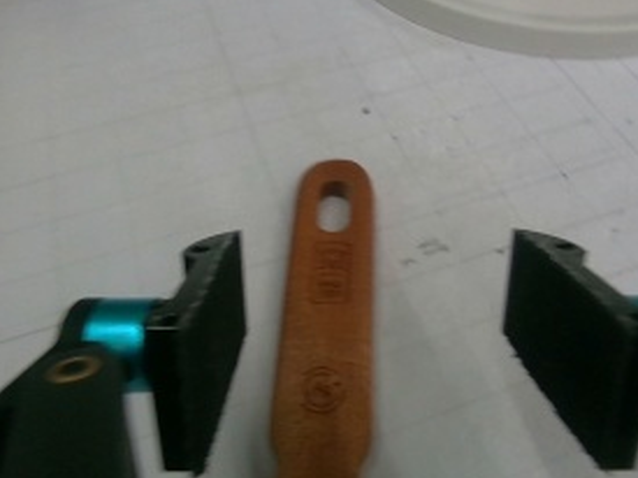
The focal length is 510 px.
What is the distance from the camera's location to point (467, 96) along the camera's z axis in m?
0.194

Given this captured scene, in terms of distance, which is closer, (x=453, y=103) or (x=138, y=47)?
(x=453, y=103)

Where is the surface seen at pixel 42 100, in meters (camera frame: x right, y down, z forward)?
(-0.108, -0.054, 0.198)

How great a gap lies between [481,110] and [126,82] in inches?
5.49

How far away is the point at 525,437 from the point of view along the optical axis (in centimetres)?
12.3

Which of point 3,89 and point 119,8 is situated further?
point 119,8

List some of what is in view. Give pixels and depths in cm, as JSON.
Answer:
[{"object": "orange-brown wooden spatula", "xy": [330, 319], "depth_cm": 13.2}]

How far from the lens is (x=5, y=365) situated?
0.450 feet

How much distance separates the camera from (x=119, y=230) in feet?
0.531

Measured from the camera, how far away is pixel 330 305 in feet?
0.441

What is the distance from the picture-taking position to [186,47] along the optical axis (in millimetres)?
215

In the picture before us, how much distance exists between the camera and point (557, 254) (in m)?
0.085

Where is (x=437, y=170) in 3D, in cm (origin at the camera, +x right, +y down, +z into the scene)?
(4.1, -2.3, 17.3)

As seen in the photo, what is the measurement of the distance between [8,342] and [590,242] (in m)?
0.174

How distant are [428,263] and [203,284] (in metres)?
0.090

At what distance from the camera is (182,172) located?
175 millimetres

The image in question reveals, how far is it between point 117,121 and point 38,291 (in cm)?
7.2

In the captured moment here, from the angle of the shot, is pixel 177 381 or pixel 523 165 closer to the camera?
pixel 177 381
